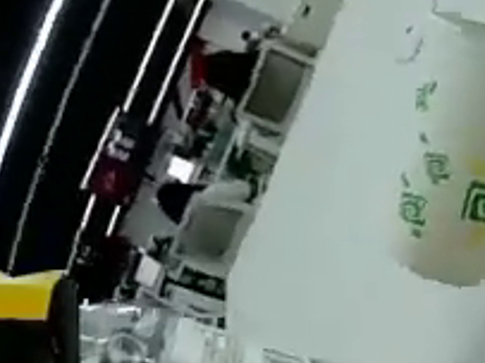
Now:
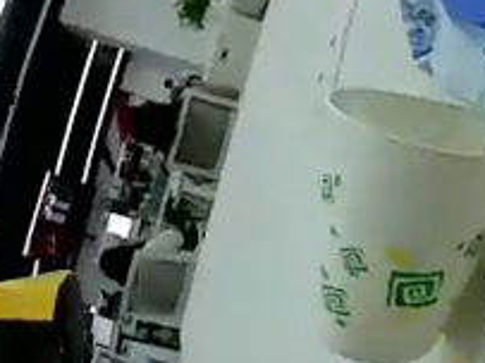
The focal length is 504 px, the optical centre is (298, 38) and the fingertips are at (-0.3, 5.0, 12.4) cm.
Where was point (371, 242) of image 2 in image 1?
[456, 150]
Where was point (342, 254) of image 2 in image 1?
[427, 160]
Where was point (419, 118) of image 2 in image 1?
out of view
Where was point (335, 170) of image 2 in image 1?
[432, 79]
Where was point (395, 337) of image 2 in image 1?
[462, 256]
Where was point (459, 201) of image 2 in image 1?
out of view
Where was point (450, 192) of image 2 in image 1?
out of view
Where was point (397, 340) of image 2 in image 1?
[463, 260]
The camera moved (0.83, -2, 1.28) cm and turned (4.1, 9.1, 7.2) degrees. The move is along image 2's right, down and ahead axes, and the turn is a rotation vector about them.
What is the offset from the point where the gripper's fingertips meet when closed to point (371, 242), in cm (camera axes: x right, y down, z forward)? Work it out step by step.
Same point in image 1: (456, 150)
Lens distortion: too large to triangulate
Estimated depth ≈ 13.8 cm
Right of the camera ≈ 2.1 cm
Down from the camera ≈ 6.0 cm
From the fingertips = (right, down, depth) - fingertips = (2.1, 6.0, 13.8) - (-0.3, 5.0, 12.4) = (2.4, 1.0, 1.4) cm
Between the fingers? maybe
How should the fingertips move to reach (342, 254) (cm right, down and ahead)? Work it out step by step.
Same point in image 1: (427, 160)
Lens distortion: too large to triangulate
Estimated depth ≈ 14.6 cm
Right of the camera ≈ 1.4 cm
Down from the camera ≈ 6.7 cm
From the fingertips = (right, down, depth) - fingertips = (1.4, 6.7, 14.6) - (-0.3, 5.0, 12.4) = (1.7, 1.7, 2.2) cm
Between the fingers? no
